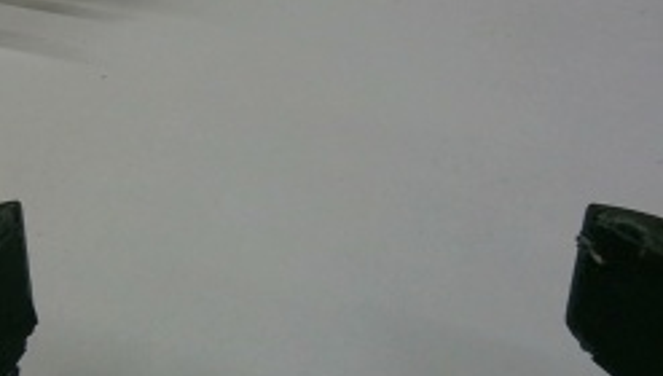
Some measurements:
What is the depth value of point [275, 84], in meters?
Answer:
0.243 m.
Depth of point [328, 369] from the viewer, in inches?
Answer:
5.6 in.
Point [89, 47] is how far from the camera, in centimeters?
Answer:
25.2 cm.
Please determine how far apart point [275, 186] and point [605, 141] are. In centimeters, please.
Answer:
12.7 cm.
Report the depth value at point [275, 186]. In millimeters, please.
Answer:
193 mm.
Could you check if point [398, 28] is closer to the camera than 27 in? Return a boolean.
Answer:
True
